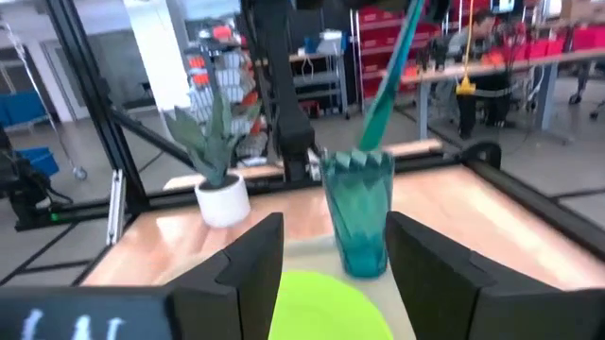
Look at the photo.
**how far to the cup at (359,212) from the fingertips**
Roughly 10 in.

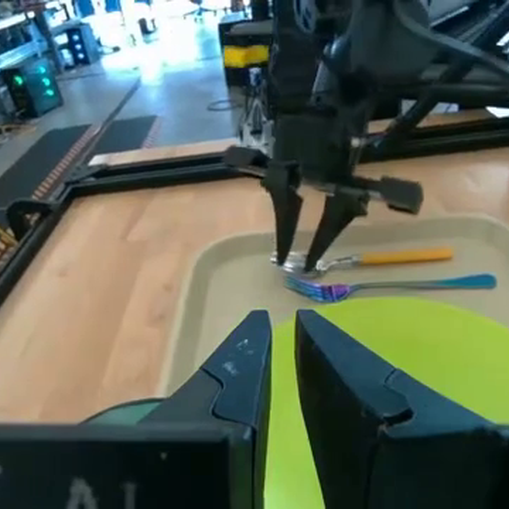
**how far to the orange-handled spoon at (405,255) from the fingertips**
Roughly 17 in.

